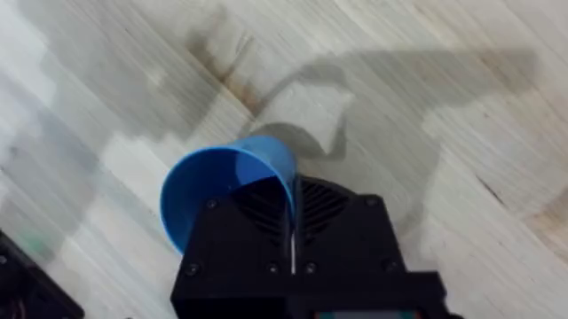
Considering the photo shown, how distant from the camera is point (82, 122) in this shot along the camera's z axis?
0.302 meters

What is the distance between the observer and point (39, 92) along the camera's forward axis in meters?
0.304

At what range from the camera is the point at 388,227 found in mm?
139

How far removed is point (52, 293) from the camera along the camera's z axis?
34.3 centimetres

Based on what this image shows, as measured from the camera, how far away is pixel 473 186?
0.824 ft

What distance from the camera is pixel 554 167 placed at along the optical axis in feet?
0.784

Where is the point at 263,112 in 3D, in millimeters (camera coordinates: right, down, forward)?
(-21, -35, 270)

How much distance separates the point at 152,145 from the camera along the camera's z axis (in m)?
0.293

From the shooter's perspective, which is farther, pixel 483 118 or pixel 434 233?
pixel 434 233

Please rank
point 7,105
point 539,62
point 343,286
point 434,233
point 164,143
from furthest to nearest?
point 7,105 > point 164,143 > point 434,233 > point 539,62 > point 343,286

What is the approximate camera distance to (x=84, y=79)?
0.293 m

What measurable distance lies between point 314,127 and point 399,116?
6.6 cm

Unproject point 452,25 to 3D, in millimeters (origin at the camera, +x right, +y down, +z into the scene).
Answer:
(118, -94, 233)

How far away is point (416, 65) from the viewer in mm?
242

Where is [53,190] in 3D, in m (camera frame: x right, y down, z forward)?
(-0.234, 0.035, 0.324)

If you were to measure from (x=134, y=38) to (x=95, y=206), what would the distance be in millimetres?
166

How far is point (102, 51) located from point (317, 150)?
0.678 feet

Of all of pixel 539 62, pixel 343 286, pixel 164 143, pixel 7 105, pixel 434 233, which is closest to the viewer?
pixel 343 286

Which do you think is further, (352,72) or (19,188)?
(19,188)

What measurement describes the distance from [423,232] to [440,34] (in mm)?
154

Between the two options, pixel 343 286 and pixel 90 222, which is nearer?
pixel 343 286

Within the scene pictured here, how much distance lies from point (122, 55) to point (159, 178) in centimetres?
11.3

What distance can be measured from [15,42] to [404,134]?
13.96 inches
